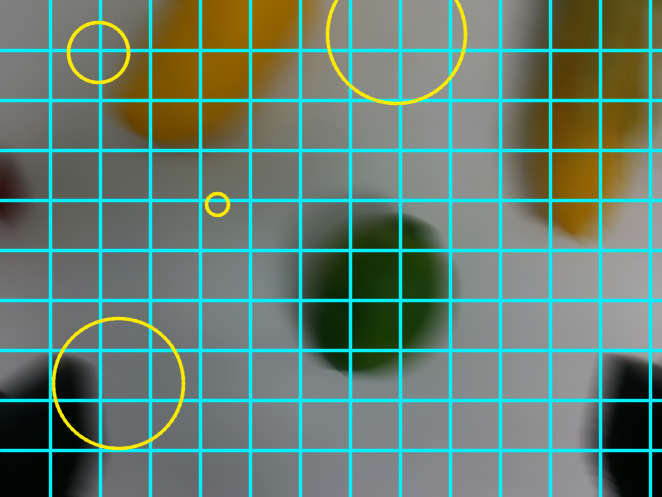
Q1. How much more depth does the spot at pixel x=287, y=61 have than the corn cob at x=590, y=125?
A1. 62 mm

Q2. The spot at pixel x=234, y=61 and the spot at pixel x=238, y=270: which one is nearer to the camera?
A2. the spot at pixel x=234, y=61

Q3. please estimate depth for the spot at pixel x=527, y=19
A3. 305 mm

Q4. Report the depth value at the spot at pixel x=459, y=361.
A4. 323 mm

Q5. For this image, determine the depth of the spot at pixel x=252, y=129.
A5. 330 mm

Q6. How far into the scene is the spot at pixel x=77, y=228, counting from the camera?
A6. 363 mm

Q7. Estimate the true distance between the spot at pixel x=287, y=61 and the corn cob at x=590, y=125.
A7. 152 mm

